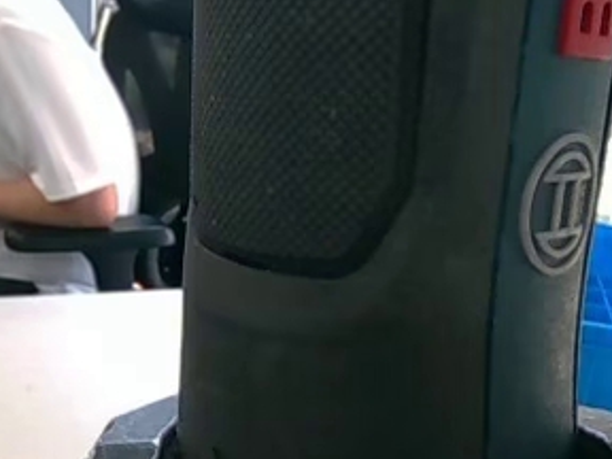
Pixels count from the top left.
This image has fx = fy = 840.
The estimated depth of the electric screwdriver at (x=402, y=247) from the camera is 0.061 meters.
The photo places the spot at (x=228, y=45) at a depth of 0.066 meters.
The photo places the spot at (x=406, y=396) at a depth of 0.063 meters.
Between the spot at (x=213, y=194) and the spot at (x=92, y=111), the one closer to the camera is the spot at (x=213, y=194).
